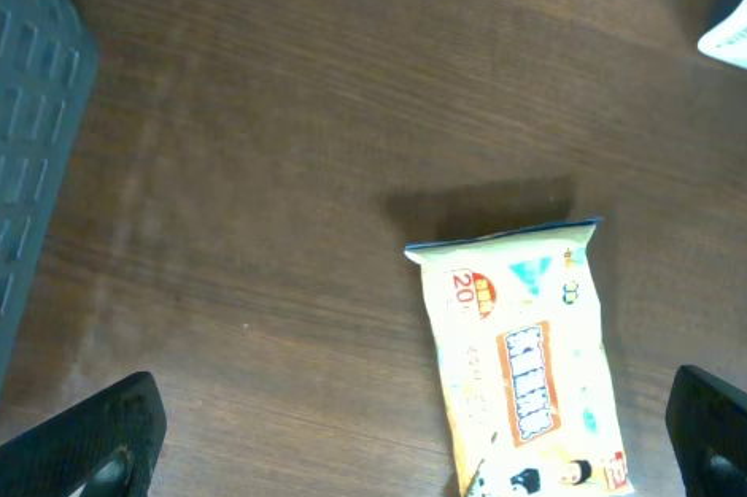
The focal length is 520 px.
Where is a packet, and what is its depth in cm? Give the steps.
Location: (507, 286)
Edges: (443, 378), (604, 357)
Span in pixels = sqrt((604 - 443)^2 + (378 - 357)^2) = 162 px
Actual span ≈ 11.7 cm
Distance = focal length * actual span / span in pixels = 520 * 11.7 / 162 = 37.6 cm
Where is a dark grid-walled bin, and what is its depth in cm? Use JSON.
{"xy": [2, 46], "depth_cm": 24.0}
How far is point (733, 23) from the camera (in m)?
0.35
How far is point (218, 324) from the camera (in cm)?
36.9
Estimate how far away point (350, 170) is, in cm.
37.4
